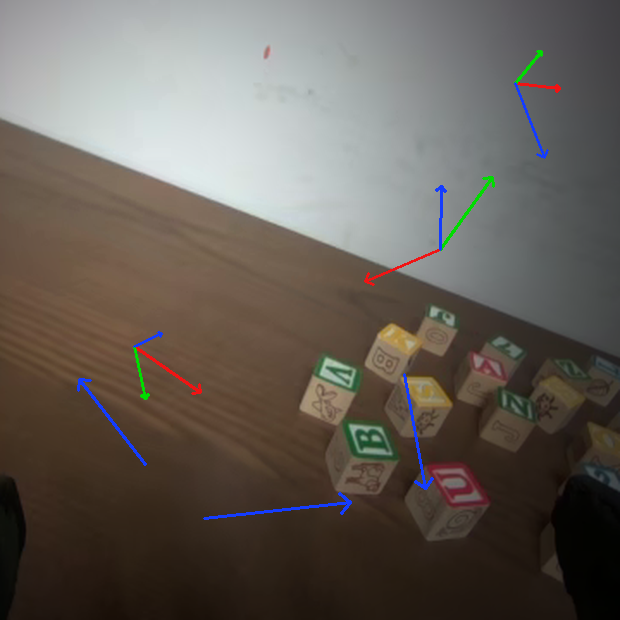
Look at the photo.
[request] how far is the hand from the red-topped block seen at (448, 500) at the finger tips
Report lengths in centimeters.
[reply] Approx. 23.7 cm.
